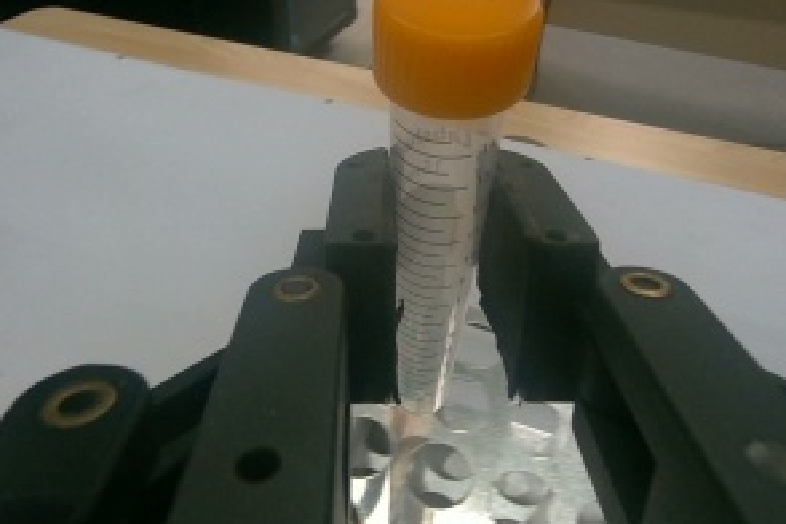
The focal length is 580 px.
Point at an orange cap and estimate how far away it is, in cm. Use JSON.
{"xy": [455, 12], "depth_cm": 6.7}
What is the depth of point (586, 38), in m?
2.315
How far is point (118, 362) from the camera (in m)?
0.266
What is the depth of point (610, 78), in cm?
203.4
